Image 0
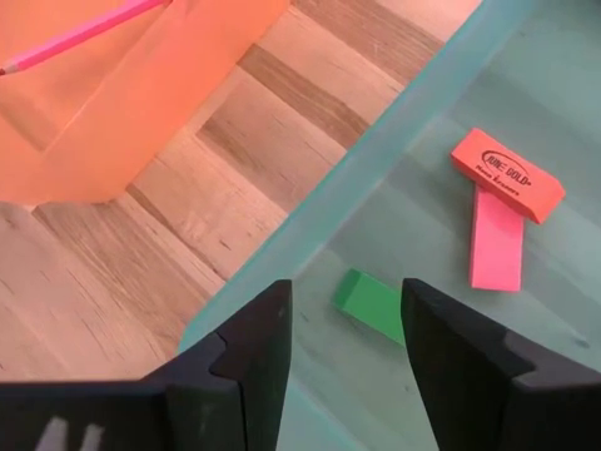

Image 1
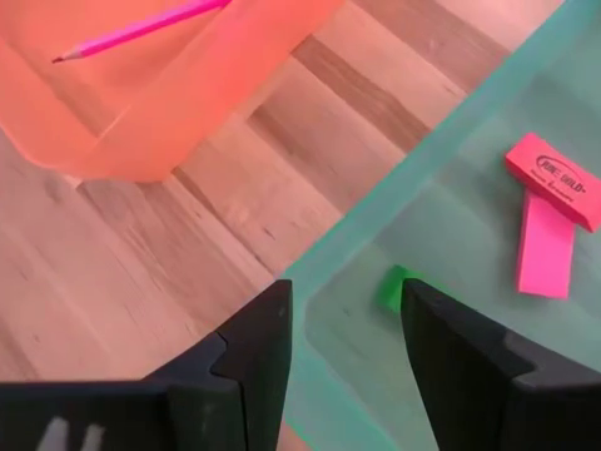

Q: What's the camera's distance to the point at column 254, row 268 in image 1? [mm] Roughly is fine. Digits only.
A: 205
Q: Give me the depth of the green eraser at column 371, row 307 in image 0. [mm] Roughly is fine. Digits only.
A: 186
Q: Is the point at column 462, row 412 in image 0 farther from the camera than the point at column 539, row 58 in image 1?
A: no
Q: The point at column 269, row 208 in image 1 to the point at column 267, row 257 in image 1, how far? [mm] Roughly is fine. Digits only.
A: 25
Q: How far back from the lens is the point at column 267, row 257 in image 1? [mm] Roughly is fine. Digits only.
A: 205
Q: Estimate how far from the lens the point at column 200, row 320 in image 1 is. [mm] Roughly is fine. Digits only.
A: 205
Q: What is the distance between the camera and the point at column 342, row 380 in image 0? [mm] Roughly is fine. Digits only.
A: 191
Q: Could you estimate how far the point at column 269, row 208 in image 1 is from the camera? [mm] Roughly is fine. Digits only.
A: 208
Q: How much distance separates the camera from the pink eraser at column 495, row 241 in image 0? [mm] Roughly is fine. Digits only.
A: 181
